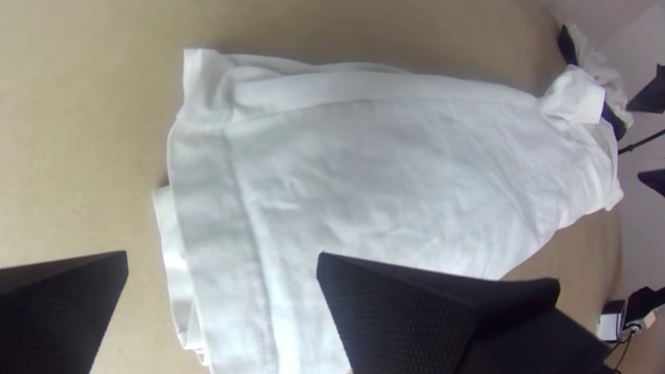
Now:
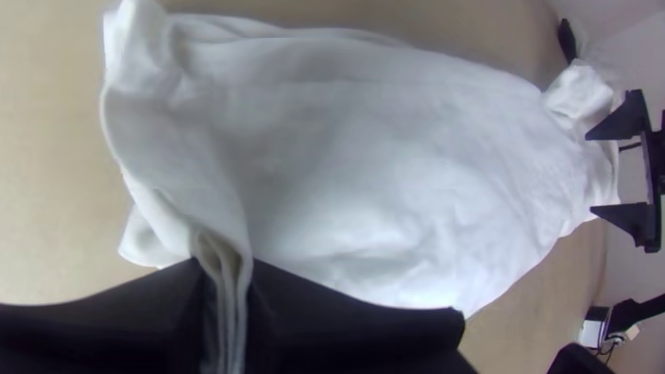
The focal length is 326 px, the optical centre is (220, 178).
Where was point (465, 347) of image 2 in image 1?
hidden
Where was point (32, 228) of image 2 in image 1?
[119, 220]
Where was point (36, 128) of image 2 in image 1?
[121, 143]
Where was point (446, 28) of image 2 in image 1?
[443, 50]
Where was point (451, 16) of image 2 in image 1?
[448, 38]
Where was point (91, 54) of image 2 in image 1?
[161, 86]
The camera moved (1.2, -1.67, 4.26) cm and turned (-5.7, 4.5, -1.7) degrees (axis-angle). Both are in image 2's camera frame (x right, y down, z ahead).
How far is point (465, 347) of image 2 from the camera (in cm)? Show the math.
Match in image 1: hidden, so can't triangulate
Depth ≈ 15.9 cm
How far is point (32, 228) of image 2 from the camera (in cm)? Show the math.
Match in image 1: (119, 220)
Lens distortion: too large to triangulate
Depth ≈ 11.8 cm
